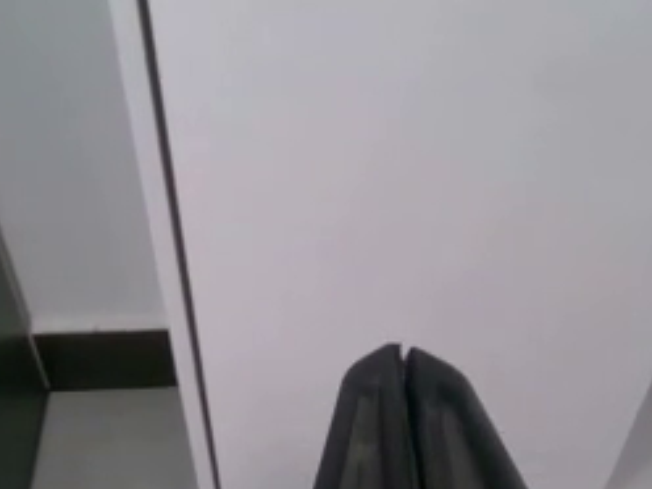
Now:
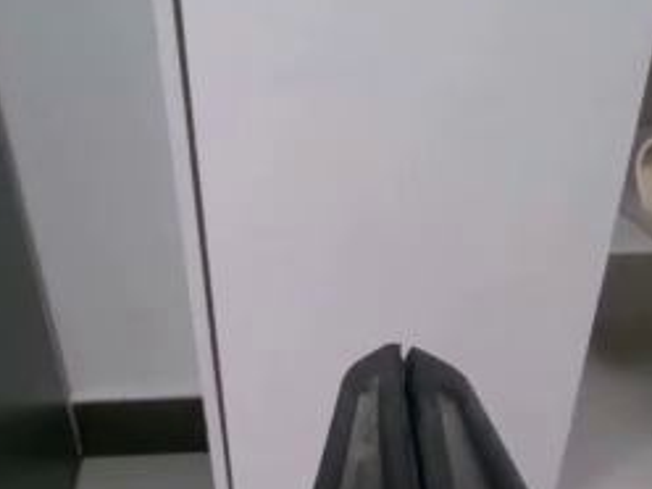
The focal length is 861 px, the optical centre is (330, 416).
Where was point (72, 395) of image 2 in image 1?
[32, 325]
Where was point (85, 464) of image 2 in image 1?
[53, 399]
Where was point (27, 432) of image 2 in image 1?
out of view
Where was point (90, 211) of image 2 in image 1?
[42, 114]
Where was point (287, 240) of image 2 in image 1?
[289, 213]
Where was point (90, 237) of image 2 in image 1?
[44, 146]
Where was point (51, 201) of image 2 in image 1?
out of view
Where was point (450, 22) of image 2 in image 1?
out of view
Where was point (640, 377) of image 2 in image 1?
out of view
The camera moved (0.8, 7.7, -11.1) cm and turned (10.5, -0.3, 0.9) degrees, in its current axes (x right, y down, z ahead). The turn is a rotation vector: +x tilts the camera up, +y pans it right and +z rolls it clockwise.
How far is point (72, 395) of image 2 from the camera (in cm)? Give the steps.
Same point in image 1: (32, 325)
Lens distortion: small
Without the rotation = (32, 325) rotated by (-10.5, 0.3, -0.9) degrees = (37, 488)
Disparity in y = 488 - 395 = 93 px
Pixels from centre = 488 - 416 = 72 px
Depth = (focal length * move down - pixels from centre * move ahead) / disparity = (861 * 7.7 - 72 * (-11.1)) / 93 = (6629.7 - (-799.2)) / 93 = 7428.9 / 93 = 79.9 cm
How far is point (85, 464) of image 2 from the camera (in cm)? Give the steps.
Same point in image 1: (53, 399)
Lens distortion: small
Without the rotation = (53, 399) rotated by (-10.5, 0.3, -0.9) degrees = (55, 562)
Disparity in y = 562 - 464 = 98 px
Pixels from centre = 562 - 416 = 146 px
Depth = (focal length * move down - pixels from centre * move ahead) / disparity = (861 * 7.7 - 146 * (-11.1)) / 98 = (6629.7 - (-1620.6)) / 98 = 8250.3 / 98 = 84.2 cm
